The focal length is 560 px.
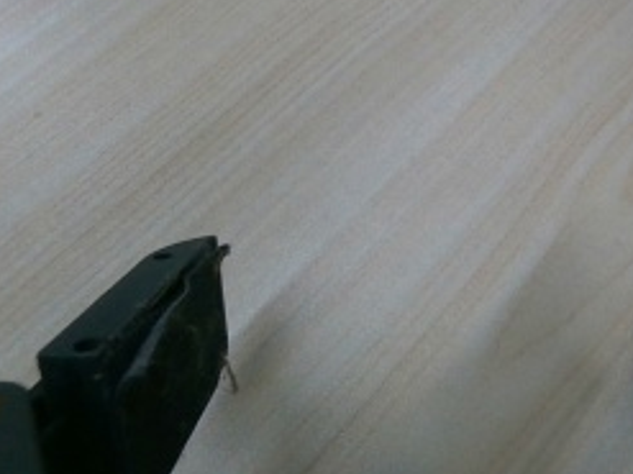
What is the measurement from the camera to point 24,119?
14.4cm

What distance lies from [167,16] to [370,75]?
5.6cm

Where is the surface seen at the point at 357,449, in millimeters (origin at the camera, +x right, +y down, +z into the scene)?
(8, 42, 111)

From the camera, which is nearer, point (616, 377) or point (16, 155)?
point (616, 377)

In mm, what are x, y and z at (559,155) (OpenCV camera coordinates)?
(58, -20, 127)

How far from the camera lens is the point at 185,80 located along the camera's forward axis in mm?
144

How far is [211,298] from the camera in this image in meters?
0.092

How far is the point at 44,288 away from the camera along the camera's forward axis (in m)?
0.129

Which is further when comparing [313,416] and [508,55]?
[508,55]

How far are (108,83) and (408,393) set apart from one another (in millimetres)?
104

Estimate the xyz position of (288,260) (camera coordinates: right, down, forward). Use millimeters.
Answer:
(-6, 5, 125)

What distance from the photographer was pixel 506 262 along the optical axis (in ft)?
0.392

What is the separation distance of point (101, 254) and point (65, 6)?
7.2cm

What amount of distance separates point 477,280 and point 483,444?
0.034m

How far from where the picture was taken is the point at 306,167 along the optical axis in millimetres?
132

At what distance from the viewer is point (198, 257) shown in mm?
88

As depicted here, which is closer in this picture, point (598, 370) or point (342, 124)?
point (598, 370)

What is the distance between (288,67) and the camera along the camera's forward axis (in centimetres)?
14.2

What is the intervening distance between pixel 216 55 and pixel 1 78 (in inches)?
2.10

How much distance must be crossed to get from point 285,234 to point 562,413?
2.76 inches

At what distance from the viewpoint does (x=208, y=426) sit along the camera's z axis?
4.54 inches
